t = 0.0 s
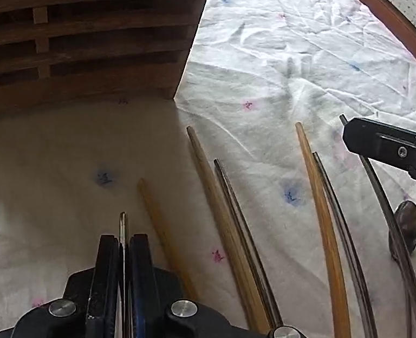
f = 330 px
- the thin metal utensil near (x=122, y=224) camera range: 0.13 metres
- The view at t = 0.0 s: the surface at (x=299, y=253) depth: 0.16 metres
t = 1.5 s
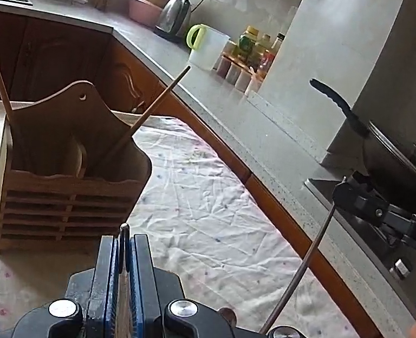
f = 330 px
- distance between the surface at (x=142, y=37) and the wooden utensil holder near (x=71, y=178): 1.18 metres
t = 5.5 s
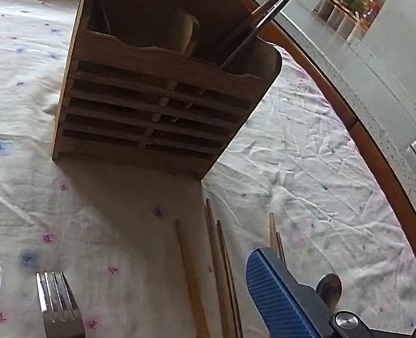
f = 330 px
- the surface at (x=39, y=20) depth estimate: 0.37 metres
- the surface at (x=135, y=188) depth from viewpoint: 0.27 metres
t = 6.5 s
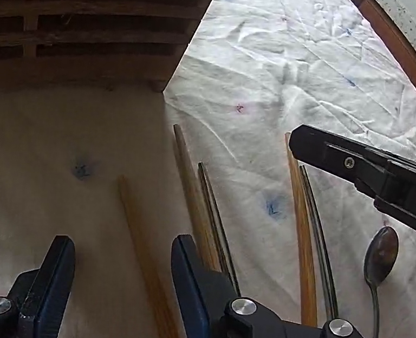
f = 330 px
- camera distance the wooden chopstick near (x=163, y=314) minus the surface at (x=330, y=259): -0.05 metres
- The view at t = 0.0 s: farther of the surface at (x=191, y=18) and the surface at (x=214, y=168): The surface at (x=214, y=168)
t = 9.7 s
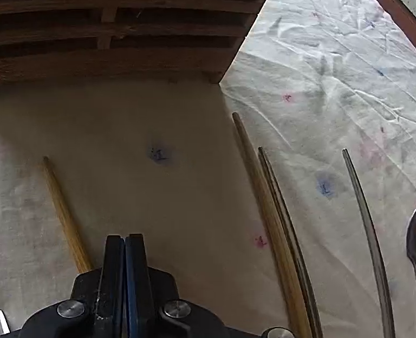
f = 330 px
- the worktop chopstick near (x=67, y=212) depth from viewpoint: 0.12 metres
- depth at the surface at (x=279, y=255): 0.15 metres
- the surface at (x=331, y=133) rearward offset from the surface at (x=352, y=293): 0.05 metres
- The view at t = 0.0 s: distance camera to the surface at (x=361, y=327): 0.15 metres
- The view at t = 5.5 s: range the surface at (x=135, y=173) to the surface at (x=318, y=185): 0.24 metres
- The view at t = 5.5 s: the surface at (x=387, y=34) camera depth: 0.84 metres
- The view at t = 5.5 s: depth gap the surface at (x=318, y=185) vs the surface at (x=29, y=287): 0.24 metres
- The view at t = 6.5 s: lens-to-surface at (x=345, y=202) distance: 0.20 metres
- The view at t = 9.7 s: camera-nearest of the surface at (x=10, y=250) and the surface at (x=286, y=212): The surface at (x=10, y=250)
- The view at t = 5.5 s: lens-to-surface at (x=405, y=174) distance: 0.50 metres
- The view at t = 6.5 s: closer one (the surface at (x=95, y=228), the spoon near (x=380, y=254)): The surface at (x=95, y=228)
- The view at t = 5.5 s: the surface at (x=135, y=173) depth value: 0.28 metres
